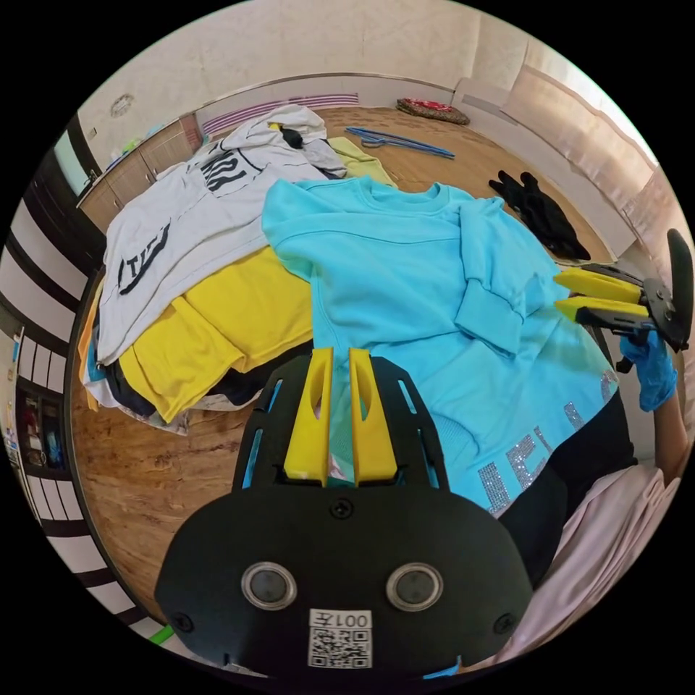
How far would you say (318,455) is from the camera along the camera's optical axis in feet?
0.21

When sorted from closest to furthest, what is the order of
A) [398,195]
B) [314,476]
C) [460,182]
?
[314,476] → [398,195] → [460,182]

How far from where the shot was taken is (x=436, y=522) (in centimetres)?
4.2

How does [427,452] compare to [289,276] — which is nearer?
[427,452]

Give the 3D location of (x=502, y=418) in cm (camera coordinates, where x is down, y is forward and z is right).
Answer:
(5.9, 14.5, 13.5)

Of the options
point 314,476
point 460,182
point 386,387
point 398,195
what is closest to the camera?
point 314,476

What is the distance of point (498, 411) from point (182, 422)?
706mm

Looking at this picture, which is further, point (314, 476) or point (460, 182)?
point (460, 182)

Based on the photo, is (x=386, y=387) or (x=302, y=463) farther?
(x=386, y=387)

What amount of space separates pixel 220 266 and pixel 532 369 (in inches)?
16.33

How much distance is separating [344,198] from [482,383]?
1.017 ft

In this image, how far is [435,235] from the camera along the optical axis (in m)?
0.23

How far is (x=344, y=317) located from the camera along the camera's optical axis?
0.20 meters

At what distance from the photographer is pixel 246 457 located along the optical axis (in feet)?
0.20

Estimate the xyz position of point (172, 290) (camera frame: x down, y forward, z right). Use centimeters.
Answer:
(-7.9, 19.5, -22.8)

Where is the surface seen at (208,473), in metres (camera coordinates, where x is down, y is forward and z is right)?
(0.506, 0.638, -0.592)

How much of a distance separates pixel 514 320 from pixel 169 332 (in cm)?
44.5

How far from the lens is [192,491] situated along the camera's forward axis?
604mm

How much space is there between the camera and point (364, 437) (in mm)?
72

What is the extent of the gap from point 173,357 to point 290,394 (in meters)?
0.24

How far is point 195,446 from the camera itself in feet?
2.21

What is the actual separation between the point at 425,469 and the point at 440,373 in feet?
0.38

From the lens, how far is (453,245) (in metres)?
0.23
